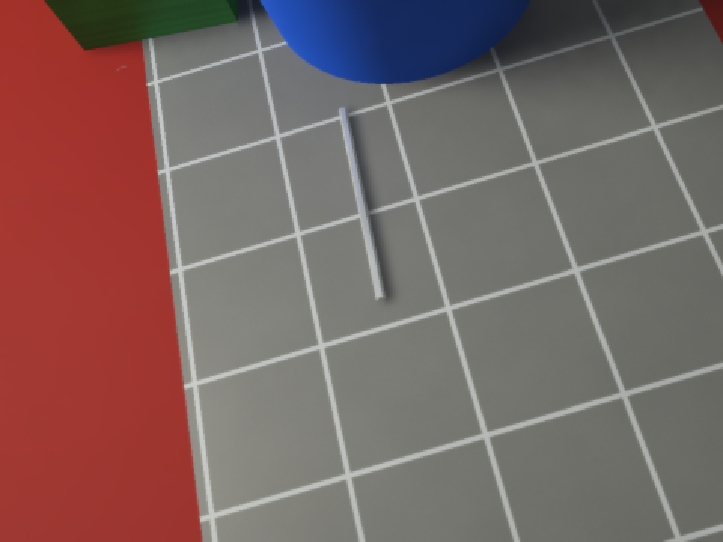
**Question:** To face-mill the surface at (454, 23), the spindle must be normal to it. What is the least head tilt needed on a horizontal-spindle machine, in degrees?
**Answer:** 4

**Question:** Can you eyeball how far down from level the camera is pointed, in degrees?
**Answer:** 62

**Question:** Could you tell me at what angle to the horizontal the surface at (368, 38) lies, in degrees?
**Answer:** 86

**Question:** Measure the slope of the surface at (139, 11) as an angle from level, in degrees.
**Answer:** 90

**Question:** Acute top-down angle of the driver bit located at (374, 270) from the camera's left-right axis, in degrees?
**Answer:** 80

